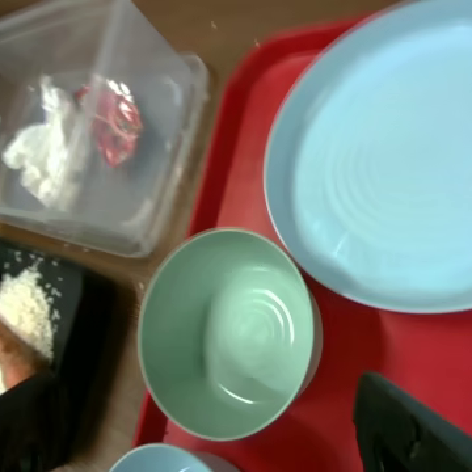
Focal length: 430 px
Measured along the approach axis, the fingertips are short of the green bowl @ column 231, row 333 by six inches.
To center on the green bowl @ column 231, row 333, the arm must translate right.
